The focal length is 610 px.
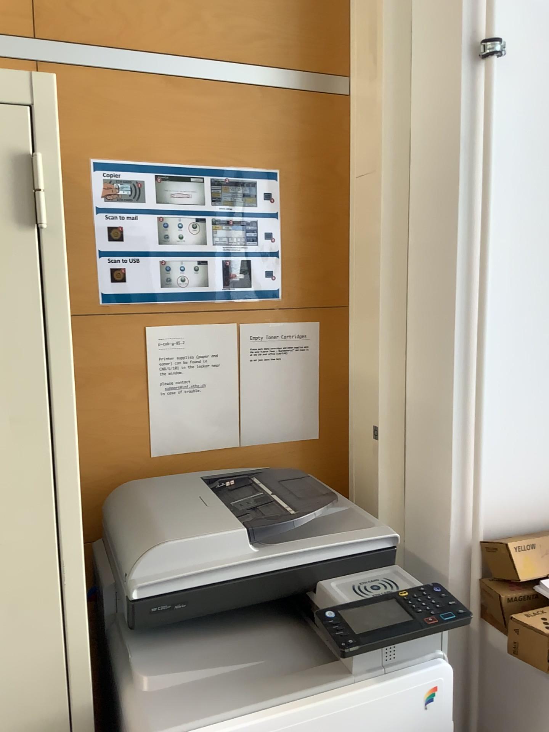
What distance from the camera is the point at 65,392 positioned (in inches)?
31.6

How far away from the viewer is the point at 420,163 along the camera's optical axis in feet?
4.06

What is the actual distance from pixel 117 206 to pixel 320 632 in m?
0.92

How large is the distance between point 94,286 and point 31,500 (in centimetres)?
59

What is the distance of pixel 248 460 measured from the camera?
4.83 feet

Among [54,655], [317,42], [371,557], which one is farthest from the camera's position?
[317,42]

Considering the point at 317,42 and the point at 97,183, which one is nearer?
the point at 97,183

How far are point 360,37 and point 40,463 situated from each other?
104 cm

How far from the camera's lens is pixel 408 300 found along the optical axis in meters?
1.30

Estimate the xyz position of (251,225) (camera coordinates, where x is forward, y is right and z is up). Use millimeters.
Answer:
(1409, -50, 305)

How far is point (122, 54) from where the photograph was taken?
125 cm

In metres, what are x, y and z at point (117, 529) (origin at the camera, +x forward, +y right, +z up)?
(1.06, -0.27, -0.30)

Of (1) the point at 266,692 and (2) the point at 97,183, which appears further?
(2) the point at 97,183

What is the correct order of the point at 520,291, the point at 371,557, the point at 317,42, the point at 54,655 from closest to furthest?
1. the point at 54,655
2. the point at 371,557
3. the point at 520,291
4. the point at 317,42

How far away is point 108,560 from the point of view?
1.12 meters

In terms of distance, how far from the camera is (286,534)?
1076mm

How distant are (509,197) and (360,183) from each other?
0.30 m

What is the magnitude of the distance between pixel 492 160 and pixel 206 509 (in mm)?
841

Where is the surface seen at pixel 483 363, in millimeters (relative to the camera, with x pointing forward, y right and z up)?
(1217, 419, -10)

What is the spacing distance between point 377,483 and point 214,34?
3.46 ft

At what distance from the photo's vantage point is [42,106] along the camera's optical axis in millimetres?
748

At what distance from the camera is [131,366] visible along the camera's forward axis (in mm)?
1342

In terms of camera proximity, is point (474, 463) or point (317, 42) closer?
point (474, 463)
